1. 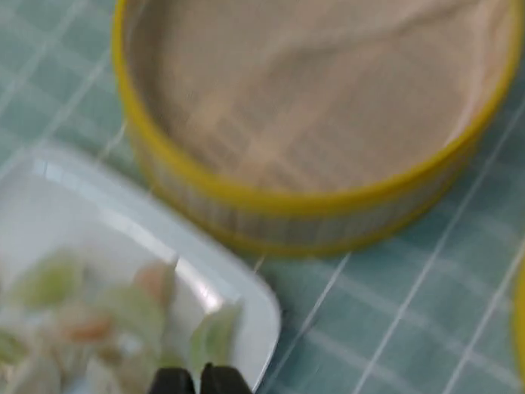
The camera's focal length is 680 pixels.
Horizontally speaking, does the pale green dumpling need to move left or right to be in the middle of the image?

Right.

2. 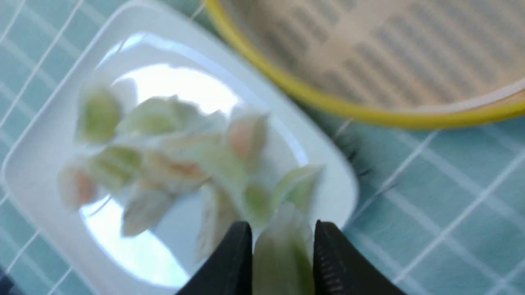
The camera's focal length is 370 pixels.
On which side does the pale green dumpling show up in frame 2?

Left.

